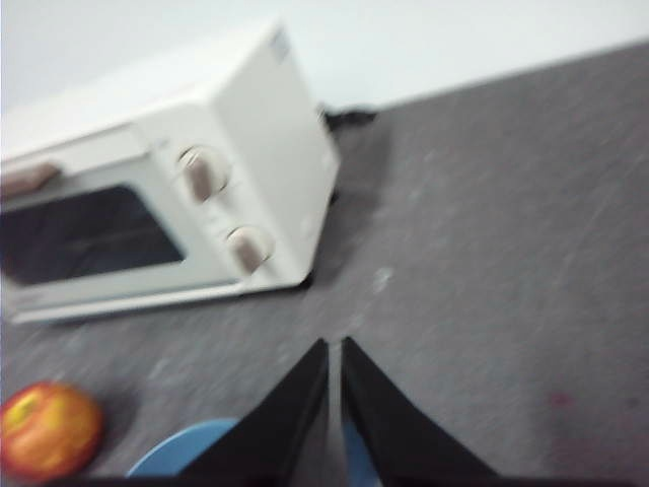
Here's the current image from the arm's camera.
Query: what's the forward distance to the apple from the fingertips along the gripper's pointing direction
Result: 15.7 cm
Query: To get my fingers lined up with the apple, which way and how far do I move sideways?
Result: 20.2 cm left
